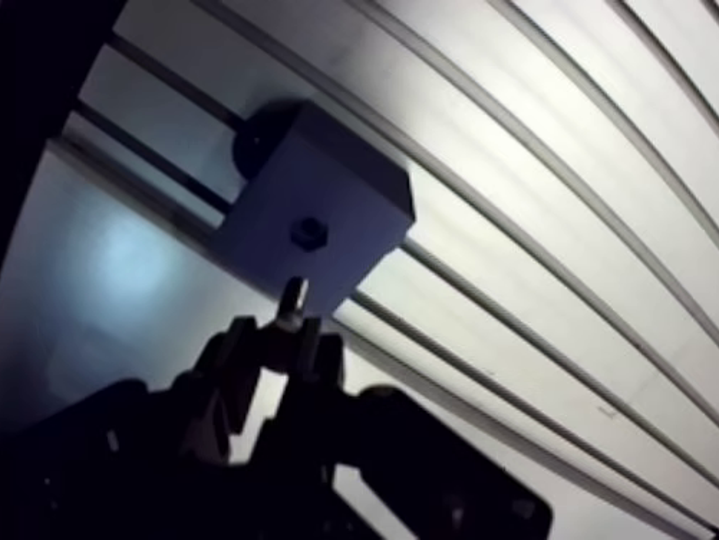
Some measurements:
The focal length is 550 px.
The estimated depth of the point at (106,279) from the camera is 35 cm.
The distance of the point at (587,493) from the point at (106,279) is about 45 cm.
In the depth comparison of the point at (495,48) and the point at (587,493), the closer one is the point at (495,48).
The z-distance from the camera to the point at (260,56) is 29 cm.
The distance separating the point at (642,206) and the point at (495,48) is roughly 14 cm.
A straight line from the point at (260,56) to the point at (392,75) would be 8 cm long.
